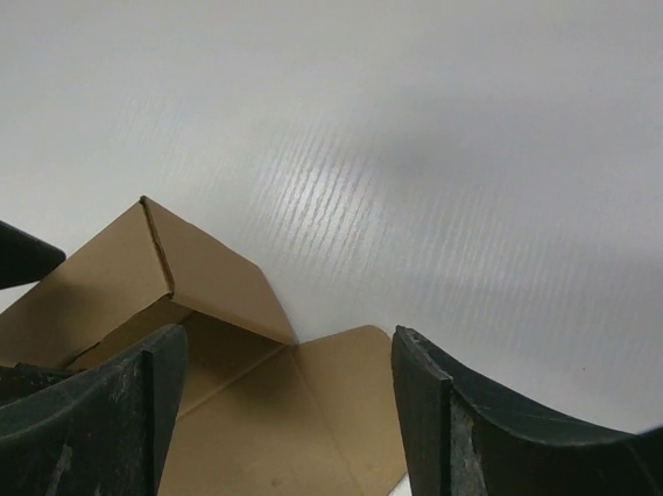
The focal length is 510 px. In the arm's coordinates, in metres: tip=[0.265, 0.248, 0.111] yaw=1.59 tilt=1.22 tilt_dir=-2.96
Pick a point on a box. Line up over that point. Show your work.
Box: pixel (286, 462)
Spot straight below the gripper: (385, 379)
Gap right in the image ~ -0.053 m
Gap up in the image ~ -0.038 m
Image right, in the arm's axes = (cos(yaw), sin(yaw)) = (cos(1.59), sin(1.59)) = (-0.019, 1.000)
Image up, in the arm's axes = (-sin(yaw), cos(yaw)) = (-1.000, -0.019)
Move = gap right * image right + gap up * image up = -0.053 * (-0.019, 1.000) + (-0.038) * (-1.000, -0.019) = (0.039, -0.052) m
Goal = tip + move = (0.265, 0.248) + (0.039, -0.052) = (0.304, 0.196) m
Distance to move = sqrt(0.039**2 + (-0.052)**2) = 0.065 m
Lined up before the move (within 0.02 m)? 0.065 >= 0.02, so no
